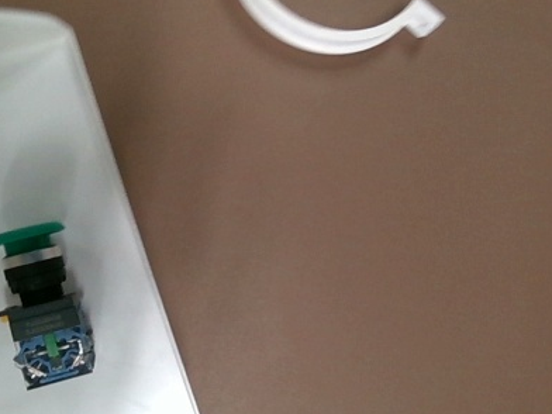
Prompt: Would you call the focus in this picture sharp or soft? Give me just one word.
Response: Soft

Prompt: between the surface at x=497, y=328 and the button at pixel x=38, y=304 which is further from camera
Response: Farther: the surface at x=497, y=328

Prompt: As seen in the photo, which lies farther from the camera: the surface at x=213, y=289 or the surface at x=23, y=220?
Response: The surface at x=213, y=289 lies farther out.

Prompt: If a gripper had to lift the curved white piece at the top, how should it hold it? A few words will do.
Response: Gently, across its narrow band

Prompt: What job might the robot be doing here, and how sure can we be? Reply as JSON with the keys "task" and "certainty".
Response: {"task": "possibly picking up or sorting parts", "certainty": "low"}

